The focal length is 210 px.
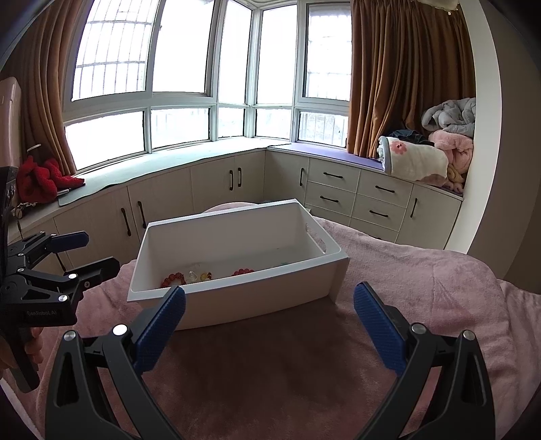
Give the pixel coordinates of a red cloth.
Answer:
[37, 179]

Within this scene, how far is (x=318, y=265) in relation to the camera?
0.821 ft

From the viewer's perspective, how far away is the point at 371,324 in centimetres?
8.8

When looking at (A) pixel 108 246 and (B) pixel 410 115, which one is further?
(B) pixel 410 115

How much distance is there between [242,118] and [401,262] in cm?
221.2

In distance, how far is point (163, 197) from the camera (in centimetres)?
88.0

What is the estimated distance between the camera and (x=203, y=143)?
5.469ft

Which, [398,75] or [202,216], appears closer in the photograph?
[202,216]

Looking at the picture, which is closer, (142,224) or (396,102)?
(142,224)

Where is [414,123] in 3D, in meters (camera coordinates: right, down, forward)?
(1.110, -0.788, 1.179)

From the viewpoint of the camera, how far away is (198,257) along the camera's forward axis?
0.388m

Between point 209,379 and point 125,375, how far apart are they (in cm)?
21.7

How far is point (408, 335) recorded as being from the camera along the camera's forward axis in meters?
0.062

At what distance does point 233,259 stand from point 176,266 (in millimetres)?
115

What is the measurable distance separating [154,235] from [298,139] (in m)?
1.934

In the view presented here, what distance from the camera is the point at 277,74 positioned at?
1782mm

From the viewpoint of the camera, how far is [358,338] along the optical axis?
248 mm

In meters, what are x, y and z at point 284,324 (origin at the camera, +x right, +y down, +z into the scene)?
(0.021, 0.146, 0.280)
